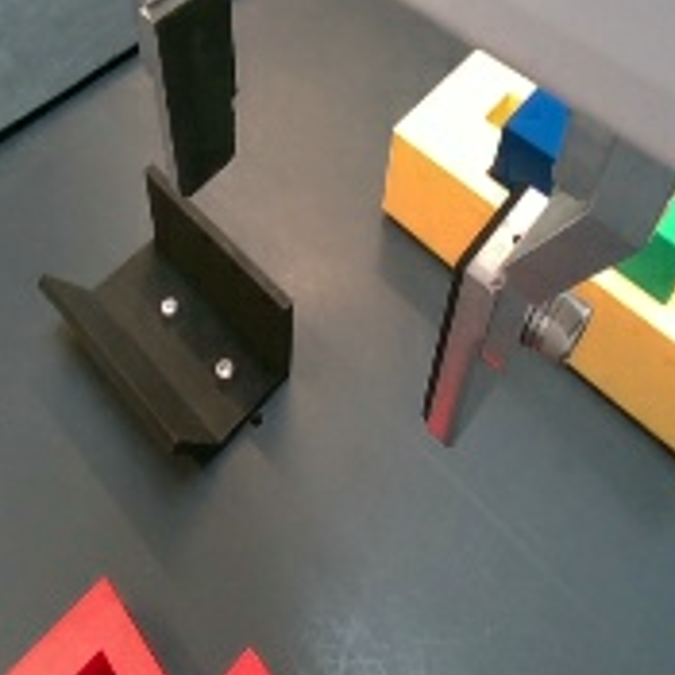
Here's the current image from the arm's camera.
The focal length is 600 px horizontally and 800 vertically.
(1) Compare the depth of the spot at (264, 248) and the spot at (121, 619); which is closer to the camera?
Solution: the spot at (121, 619)
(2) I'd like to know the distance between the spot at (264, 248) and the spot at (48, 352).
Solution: approximately 14.7 cm
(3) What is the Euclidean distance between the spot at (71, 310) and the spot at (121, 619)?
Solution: approximately 13.5 cm
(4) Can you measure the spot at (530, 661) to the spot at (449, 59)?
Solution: approximately 37.6 cm
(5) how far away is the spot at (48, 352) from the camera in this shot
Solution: approximately 35.1 cm
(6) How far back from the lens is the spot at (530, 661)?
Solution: approximately 29.1 cm
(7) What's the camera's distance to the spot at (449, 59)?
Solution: approximately 52.8 cm
